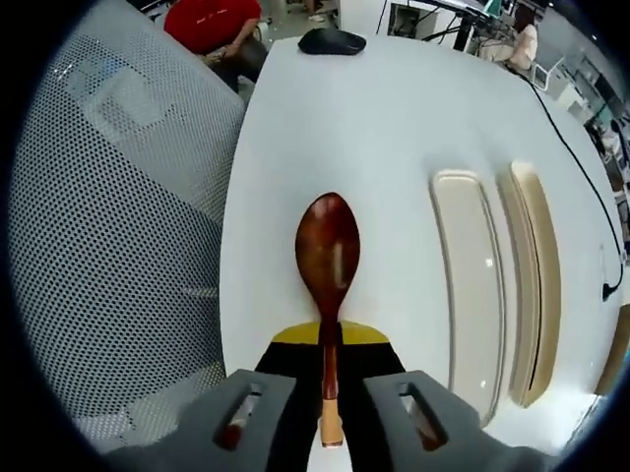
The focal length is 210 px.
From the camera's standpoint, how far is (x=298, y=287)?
0.132m

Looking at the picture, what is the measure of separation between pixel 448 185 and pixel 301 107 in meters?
0.156

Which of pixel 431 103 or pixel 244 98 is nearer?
pixel 431 103

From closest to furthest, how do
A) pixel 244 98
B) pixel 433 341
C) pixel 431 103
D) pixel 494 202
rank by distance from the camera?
pixel 433 341 < pixel 494 202 < pixel 431 103 < pixel 244 98

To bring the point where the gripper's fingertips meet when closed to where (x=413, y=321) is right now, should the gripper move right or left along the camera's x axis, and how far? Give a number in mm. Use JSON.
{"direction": "right", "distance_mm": 47}

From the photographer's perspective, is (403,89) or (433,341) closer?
(433,341)

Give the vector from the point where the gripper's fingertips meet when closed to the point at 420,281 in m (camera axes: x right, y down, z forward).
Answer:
(0.053, -0.020, 0.001)

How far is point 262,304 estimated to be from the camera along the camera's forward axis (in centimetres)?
13.0

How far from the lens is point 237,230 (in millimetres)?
146

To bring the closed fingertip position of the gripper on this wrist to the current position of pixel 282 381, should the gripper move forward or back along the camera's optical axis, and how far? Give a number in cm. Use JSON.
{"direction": "back", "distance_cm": 7.0}

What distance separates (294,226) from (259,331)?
7.8cm

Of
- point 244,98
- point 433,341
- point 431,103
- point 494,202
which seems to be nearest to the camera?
point 433,341

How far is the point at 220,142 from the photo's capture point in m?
0.172

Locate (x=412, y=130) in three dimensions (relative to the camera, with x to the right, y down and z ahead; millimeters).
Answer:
(81, -93, 167)

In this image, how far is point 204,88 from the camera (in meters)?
0.140

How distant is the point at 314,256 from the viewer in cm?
11.8

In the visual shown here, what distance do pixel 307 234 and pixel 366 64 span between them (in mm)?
249

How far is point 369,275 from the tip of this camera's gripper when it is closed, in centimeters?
3.1

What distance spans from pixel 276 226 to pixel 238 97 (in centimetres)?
16.4

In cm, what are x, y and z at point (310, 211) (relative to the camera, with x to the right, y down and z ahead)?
(-0.9, -1.1, 12.2)

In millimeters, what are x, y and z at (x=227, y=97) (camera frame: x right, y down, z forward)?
(-104, -140, 170)

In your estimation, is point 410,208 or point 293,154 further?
point 293,154

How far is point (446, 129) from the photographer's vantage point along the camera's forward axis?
0.549ft

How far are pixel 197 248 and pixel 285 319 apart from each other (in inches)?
3.63

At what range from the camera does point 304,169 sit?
0.159 meters

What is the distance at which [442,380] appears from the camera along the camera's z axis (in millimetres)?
105

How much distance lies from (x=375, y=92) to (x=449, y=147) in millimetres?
97
